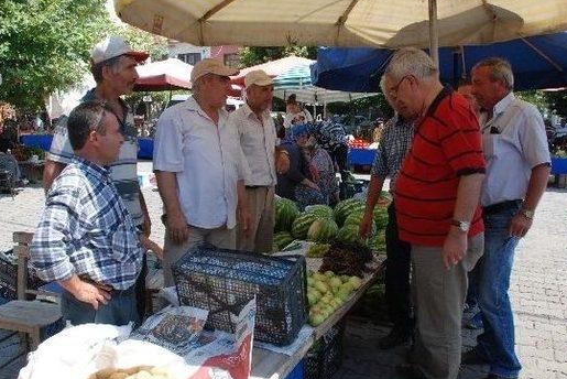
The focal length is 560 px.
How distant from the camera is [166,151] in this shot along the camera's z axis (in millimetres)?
3645

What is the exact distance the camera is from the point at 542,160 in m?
3.56

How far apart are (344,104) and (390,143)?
2893 centimetres

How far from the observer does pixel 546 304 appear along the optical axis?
5.66m

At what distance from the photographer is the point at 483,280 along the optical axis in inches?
142

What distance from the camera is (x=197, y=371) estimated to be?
2350 mm

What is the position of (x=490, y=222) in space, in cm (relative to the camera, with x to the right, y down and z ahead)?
(134, 21, 364)

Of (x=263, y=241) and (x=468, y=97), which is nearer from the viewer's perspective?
(x=468, y=97)

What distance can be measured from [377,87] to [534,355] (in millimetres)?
4007

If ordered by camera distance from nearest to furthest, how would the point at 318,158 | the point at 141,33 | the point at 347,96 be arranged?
the point at 318,158 < the point at 347,96 < the point at 141,33

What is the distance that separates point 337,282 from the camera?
3.65 meters

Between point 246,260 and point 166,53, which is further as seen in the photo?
point 166,53

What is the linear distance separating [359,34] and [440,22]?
696 mm

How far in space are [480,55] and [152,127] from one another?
22.7m

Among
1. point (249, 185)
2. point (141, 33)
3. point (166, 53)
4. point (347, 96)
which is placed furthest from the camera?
point (166, 53)

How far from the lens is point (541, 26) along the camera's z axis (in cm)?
446

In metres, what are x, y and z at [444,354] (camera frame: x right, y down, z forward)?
(0.94, 0.96, 3.28)

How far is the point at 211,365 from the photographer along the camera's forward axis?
242 centimetres

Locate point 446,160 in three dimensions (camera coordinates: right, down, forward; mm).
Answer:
(869, -156, 3002)

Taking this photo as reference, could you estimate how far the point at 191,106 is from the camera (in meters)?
3.72

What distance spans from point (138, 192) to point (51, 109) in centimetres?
1800

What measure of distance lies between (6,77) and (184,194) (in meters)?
9.81

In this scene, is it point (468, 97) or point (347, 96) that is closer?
point (468, 97)
